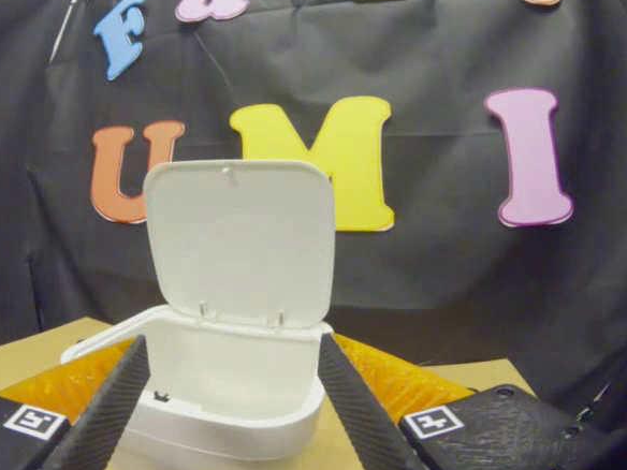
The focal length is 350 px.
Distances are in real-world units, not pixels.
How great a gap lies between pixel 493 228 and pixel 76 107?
1178 mm

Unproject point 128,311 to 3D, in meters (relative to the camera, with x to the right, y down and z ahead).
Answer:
(-0.491, 0.257, 0.818)

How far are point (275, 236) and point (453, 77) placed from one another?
54.6cm

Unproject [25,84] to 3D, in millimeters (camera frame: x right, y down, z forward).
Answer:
(-968, -573, 745)

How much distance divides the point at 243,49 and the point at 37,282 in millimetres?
1058

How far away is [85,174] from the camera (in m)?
0.801

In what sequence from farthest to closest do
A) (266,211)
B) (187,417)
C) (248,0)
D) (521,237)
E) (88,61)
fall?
(88,61)
(248,0)
(521,237)
(266,211)
(187,417)

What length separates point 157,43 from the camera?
745 mm

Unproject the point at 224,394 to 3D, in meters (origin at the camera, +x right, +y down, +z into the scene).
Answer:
(-0.094, 0.224, 0.367)

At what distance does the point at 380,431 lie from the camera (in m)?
0.082

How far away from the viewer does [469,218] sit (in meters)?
0.598

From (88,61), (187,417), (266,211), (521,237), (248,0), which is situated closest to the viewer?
(187,417)

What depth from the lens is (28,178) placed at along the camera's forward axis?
811 mm

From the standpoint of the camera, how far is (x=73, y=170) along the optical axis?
80.7cm

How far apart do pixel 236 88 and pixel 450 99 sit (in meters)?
0.474

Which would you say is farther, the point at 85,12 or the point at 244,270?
the point at 85,12

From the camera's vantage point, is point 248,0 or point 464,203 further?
point 248,0

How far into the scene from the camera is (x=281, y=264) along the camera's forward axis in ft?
1.096

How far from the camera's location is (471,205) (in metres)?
0.594

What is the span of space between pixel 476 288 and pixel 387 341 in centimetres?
21.4

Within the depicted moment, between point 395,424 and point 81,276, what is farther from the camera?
point 81,276

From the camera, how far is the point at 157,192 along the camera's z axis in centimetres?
32.3

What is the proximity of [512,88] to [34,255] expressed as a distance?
1415 mm
